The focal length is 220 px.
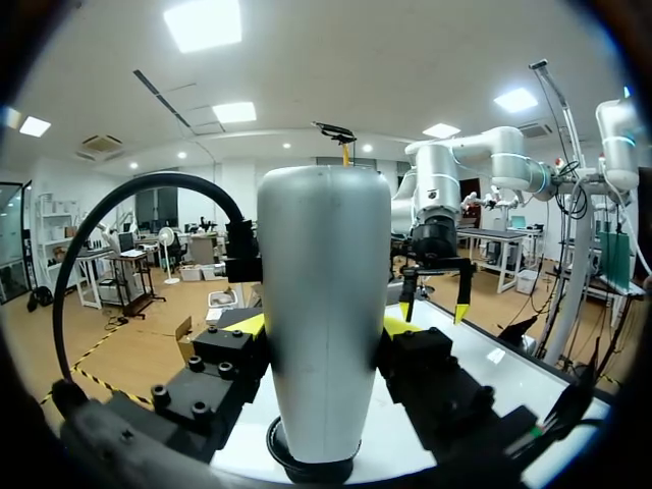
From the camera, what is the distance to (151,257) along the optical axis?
400.1cm

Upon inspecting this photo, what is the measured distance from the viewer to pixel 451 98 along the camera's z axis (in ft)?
7.119

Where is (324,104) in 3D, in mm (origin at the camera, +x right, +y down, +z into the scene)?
(-18, -1947, 2704)

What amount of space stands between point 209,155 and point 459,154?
5.000m

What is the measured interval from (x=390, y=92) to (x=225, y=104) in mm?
2239

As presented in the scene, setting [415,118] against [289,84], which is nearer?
[289,84]

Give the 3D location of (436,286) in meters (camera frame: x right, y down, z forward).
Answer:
(1.594, 0.702, 2.751)

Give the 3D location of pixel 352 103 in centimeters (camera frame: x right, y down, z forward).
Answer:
(39.7, -196.3, 268.0)

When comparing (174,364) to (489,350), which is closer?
(489,350)

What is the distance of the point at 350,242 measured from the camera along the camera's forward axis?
2.88 inches

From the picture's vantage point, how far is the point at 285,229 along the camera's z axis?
74 millimetres

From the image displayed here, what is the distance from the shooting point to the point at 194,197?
4.429 metres

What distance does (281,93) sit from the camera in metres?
2.298

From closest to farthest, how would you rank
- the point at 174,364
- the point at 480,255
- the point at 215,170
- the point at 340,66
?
1. the point at 174,364
2. the point at 340,66
3. the point at 480,255
4. the point at 215,170

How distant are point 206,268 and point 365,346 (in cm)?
382.6

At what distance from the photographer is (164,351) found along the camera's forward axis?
4.064 feet

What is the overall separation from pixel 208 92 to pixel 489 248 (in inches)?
196.90

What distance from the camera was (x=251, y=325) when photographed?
0.093 m

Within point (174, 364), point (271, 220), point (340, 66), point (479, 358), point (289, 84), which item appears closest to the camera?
point (271, 220)

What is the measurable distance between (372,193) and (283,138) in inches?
169.14

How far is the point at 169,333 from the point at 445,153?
93.78 inches

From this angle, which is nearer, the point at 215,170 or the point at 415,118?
the point at 415,118

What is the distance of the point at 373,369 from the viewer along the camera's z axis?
8.7cm
